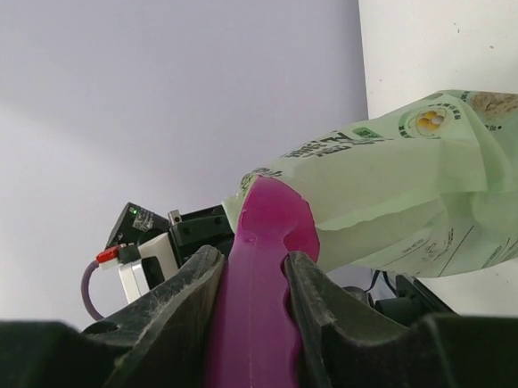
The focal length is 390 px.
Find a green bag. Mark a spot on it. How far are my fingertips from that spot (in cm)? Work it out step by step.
Where the fingertips would meet: pixel (253, 249), depth ≈ 14.9 cm
Green bag: pixel (431, 185), depth ≈ 22.5 cm
Ahead = object depth - fingertip depth = 22.5 - 14.9 = 7.6 cm
Right of the fingertips ≈ 10.3 cm
Down from the fingertips ≈ -2.8 cm
Distance = √(ahead² + right² + down²) = √(7.6² + 10.3² + (-2.8)²) = 13.1 cm
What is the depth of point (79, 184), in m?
0.862
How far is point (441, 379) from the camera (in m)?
0.031
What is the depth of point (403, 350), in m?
0.037
